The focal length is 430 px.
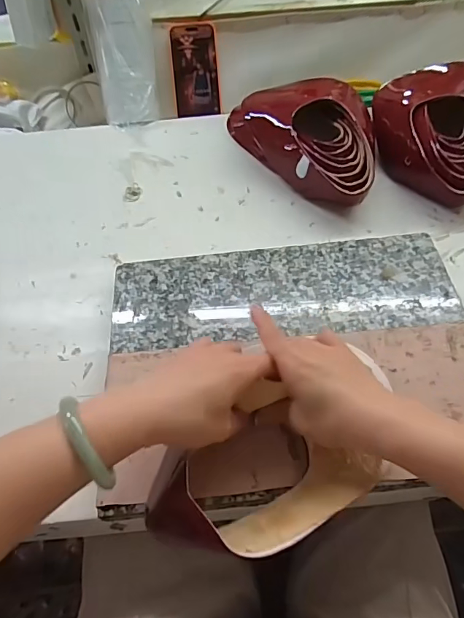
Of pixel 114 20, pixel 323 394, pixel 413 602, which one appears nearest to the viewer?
pixel 323 394

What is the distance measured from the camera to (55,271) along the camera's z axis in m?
0.554

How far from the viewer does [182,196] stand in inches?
24.41

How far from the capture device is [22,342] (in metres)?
0.490

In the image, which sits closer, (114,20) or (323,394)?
(323,394)

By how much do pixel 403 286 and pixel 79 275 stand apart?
391 mm

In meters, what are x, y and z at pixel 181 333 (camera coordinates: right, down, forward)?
(-0.054, 0.026, 0.462)

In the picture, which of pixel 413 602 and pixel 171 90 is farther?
pixel 171 90

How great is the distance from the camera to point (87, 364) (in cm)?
47.5

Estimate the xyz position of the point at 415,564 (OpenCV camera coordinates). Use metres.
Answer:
(0.181, 0.252, 0.426)

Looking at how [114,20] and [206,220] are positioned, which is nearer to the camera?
[206,220]

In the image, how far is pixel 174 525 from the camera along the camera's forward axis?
1.015 ft

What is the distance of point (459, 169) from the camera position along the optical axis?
1.741ft

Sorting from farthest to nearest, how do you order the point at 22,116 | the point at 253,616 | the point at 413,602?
the point at 22,116 → the point at 253,616 → the point at 413,602

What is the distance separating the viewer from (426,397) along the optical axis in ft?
1.334

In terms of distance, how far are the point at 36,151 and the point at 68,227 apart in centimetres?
19.6

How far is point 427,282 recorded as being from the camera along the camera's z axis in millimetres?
483

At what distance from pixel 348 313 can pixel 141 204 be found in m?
0.331

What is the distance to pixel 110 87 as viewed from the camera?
27.75 inches

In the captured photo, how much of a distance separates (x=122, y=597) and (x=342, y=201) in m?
0.505

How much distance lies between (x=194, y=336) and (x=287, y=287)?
0.120m

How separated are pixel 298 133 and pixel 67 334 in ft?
1.281

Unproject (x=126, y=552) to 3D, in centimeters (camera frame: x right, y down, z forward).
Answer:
(-10.7, 24.7, 44.0)
